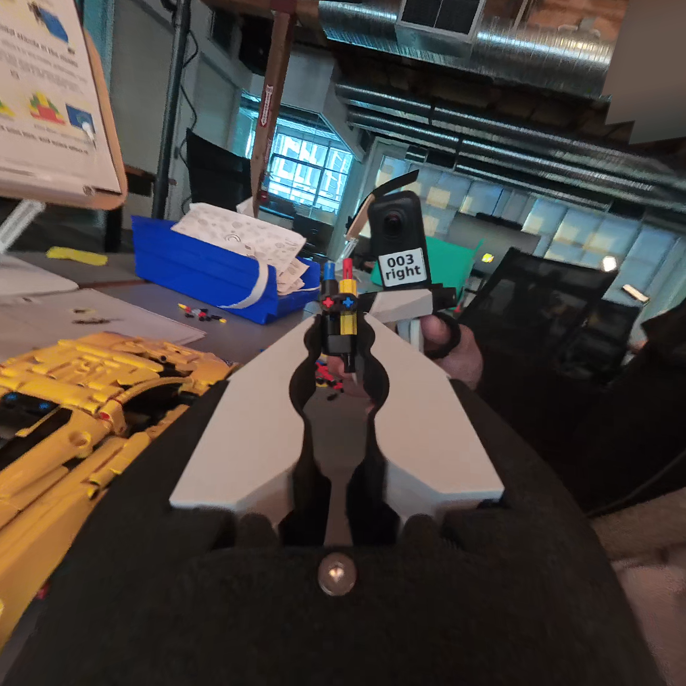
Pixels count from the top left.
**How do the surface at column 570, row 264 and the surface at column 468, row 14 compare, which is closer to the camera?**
The surface at column 570, row 264.

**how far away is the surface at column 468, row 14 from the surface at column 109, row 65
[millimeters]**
Approximately 3617 millimeters.

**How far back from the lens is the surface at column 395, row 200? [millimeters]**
Approximately 271 millimeters.

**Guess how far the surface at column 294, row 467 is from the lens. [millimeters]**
Approximately 69 millimeters.

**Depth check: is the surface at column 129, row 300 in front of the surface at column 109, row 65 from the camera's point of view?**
Yep.

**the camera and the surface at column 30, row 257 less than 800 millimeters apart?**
Yep.

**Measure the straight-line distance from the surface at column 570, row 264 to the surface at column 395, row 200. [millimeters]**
Approximately 1147 millimeters.

